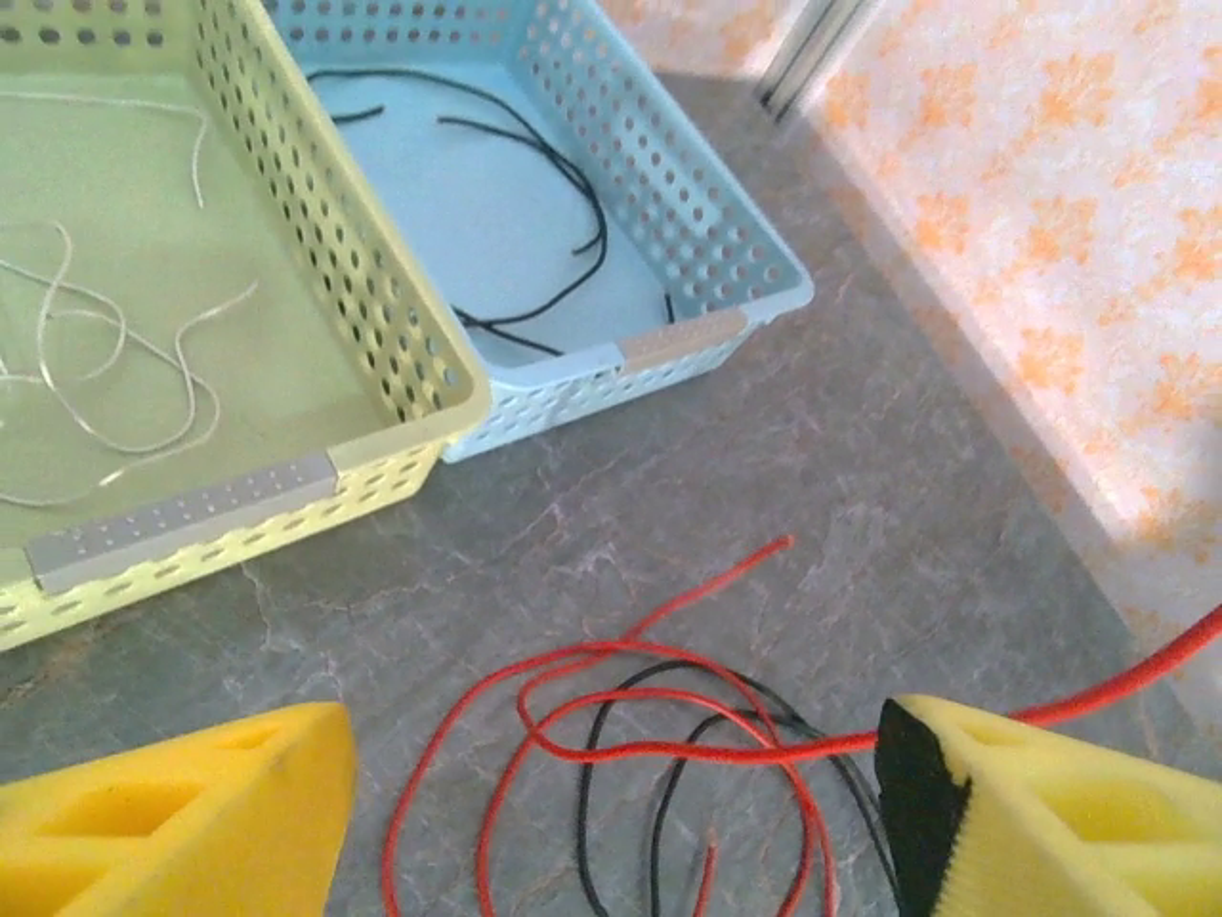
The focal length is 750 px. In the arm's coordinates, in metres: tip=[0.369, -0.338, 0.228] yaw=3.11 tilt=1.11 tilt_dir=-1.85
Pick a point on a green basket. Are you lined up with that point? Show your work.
Green basket: pixel (346, 373)
Going straight down, the gripper lands at: (344, 886)
Gap right in the picture ≈ -0.039 m
Gap up in the picture ≈ 0.201 m
Picture right, in the arm's axes = (cos(yaw), sin(yaw)) = (cos(3.11), sin(3.11)) = (-1.000, 0.032)
Picture up, in the arm's axes = (-sin(yaw), cos(yaw)) = (-0.032, -1.000)
Move = gap right × picture right + gap up × picture up = -0.039 × (-1.000, 0.032) + 0.201 × (-0.032, -1.000) = (0.033, -0.202) m
Target = tip + move = (0.369, -0.338) + (0.033, -0.202) = (0.402, -0.540) m
Length of the move = √(0.033² + (-0.202)²) = 0.205 m
Lined up (within 0.02 m)? 0.205 ≥ 0.02, so no
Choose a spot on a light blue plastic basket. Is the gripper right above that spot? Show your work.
Light blue plastic basket: pixel (485, 211)
Going straight down, the gripper lands at: (344, 886)
Gap right in the picture ≈ 0.012 m
Gap up in the picture ≈ 0.344 m
Picture right, in the arm's axes = (cos(yaw), sin(yaw)) = (cos(3.11), sin(3.11)) = (-1.000, 0.032)
Picture up, in the arm's axes = (-sin(yaw), cos(yaw)) = (-0.032, -1.000)
Move = gap right × picture right + gap up × picture up = 0.012 × (-1.000, 0.032) + 0.344 × (-0.032, -1.000) = (-0.023, -0.344) m
Target = tip + move = (0.369, -0.338) + (-0.023, -0.344) = (0.346, -0.682) m
Length of the move = √((-0.023)² + (-0.344)²) = 0.345 m
Lined up (within 0.02 m)? 0.345 ≥ 0.02, so no
